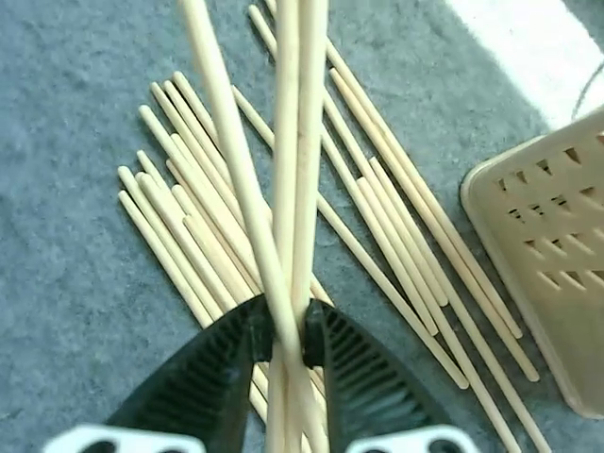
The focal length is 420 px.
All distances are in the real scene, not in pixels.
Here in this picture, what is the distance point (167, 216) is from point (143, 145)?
3.9 centimetres

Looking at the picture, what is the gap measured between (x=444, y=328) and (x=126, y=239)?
6.35 inches

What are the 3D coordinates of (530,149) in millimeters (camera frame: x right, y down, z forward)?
(88, -31, 172)

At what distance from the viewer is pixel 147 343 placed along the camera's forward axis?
19.7 cm

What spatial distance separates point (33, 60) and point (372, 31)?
0.18 metres

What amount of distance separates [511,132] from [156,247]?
0.653 feet

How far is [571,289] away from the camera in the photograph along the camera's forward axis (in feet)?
0.59

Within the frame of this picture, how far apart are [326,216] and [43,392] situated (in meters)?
0.15

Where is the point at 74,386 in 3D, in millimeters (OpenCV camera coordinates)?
(-107, 71, 190)

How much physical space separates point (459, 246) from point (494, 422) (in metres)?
0.09

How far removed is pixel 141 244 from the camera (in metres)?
0.20

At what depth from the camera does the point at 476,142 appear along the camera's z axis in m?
0.23

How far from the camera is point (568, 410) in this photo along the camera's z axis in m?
0.22

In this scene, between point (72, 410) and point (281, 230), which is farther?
point (72, 410)

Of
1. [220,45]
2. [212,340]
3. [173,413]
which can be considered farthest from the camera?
[220,45]

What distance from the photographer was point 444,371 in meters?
0.21

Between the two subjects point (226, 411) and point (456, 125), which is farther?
point (456, 125)

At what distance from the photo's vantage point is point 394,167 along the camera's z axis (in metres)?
0.22

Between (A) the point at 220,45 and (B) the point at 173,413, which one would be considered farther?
(A) the point at 220,45

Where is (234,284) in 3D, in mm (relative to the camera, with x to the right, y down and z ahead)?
(-38, 28, 204)

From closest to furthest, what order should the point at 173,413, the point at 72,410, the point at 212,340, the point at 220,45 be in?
the point at 173,413 < the point at 212,340 < the point at 72,410 < the point at 220,45

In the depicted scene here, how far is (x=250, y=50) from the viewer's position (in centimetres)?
22.7

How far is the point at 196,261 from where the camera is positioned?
0.20 m
